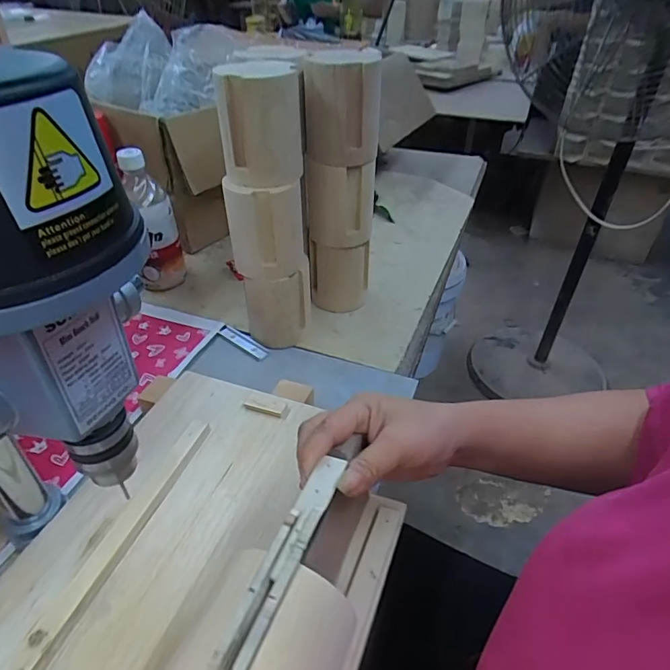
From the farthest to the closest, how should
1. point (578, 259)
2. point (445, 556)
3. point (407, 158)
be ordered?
point (578, 259)
point (407, 158)
point (445, 556)

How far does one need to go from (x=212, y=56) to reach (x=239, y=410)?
55.9 cm

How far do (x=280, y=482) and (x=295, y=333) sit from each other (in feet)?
0.701

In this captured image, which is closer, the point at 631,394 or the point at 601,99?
the point at 631,394

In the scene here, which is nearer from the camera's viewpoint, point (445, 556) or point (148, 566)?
point (148, 566)

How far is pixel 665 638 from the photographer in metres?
0.158

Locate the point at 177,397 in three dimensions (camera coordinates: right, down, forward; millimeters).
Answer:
(-159, 64, 480)

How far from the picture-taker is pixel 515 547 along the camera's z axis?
105.8cm

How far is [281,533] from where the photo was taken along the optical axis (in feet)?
0.844

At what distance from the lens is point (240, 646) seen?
0.216 meters

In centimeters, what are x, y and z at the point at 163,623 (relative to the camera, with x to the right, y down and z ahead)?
(-11.5, 19.2, 31.7)

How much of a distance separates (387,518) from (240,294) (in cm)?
40.7

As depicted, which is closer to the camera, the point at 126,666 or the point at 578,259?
the point at 126,666

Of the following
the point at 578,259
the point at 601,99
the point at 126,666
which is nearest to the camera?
the point at 126,666

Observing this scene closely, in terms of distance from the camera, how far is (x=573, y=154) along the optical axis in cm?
187.1

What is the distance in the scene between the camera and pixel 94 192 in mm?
161

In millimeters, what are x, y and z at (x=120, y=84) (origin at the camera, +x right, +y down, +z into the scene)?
(-333, -389, 737)

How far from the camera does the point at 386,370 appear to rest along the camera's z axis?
0.561 m

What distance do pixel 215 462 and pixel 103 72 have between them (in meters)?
0.624

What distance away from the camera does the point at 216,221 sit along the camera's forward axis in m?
0.728

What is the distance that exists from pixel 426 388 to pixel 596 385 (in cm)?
54.5

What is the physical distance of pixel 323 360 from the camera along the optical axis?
57.1 cm

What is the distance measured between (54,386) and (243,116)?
32.4 centimetres
